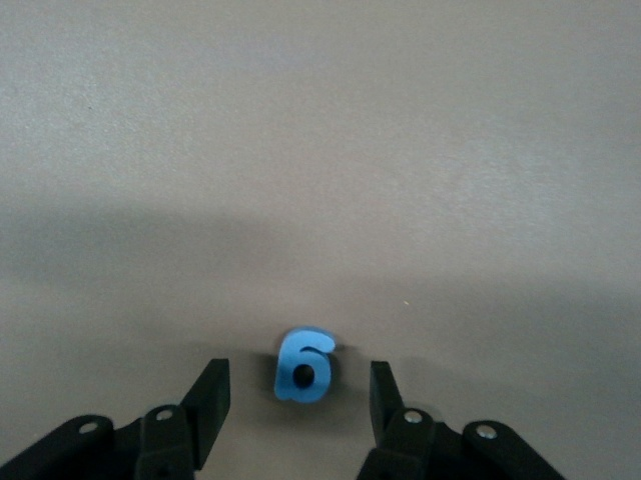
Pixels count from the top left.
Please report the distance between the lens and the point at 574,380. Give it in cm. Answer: 17.7 cm.
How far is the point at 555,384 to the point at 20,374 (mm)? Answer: 244 mm.
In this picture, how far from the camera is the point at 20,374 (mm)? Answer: 174 mm.
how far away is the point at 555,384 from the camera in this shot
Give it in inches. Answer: 7.0 in.
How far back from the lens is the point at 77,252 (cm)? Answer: 16.9 cm.
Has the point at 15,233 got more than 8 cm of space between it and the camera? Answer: Yes.
